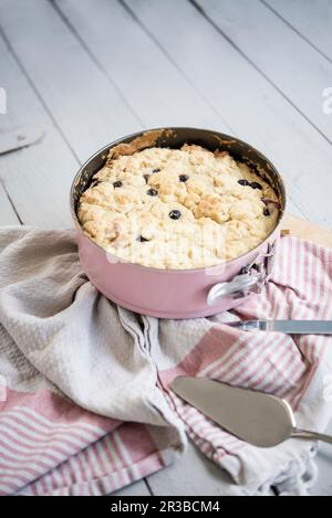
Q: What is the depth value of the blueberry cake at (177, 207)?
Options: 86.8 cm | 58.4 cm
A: 86.8 cm
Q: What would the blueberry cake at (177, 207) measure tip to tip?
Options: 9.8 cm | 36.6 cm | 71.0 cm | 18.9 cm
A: 18.9 cm
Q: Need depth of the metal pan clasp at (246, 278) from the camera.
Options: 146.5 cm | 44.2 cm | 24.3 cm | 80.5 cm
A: 80.5 cm
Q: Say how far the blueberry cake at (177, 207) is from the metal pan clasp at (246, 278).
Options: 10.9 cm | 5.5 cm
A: 10.9 cm
